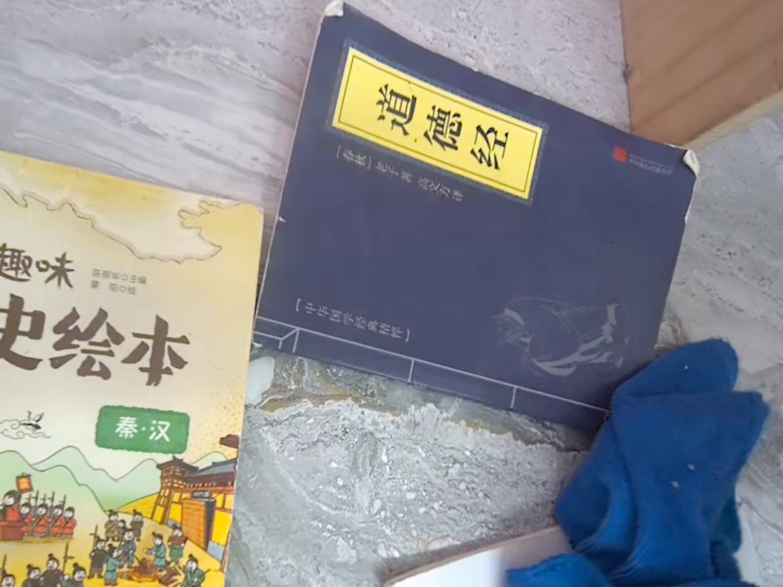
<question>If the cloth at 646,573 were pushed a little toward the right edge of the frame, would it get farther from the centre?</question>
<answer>yes</answer>
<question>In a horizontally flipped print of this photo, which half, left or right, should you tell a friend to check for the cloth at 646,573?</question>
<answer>left</answer>
